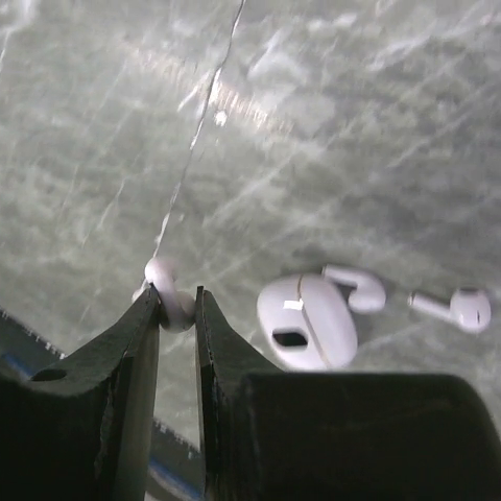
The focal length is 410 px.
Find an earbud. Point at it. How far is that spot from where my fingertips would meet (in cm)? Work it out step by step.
Where the fingertips would meet: pixel (177, 299), depth ≈ 14.9 cm
Earbud: pixel (368, 297), depth ≈ 19.4 cm
Forward = object depth − fingertip depth = 19.4 − 14.9 = 4.5 cm
Right of the fingertips ≈ 8.9 cm
Down from the fingertips ≈ 0.5 cm
Straight-line distance = √(forward² + right² + down²) = √(4.5² + 8.9² + 0.5²) = 10.0 cm
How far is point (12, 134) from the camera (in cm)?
26.5
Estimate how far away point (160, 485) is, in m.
0.384
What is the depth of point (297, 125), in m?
0.182
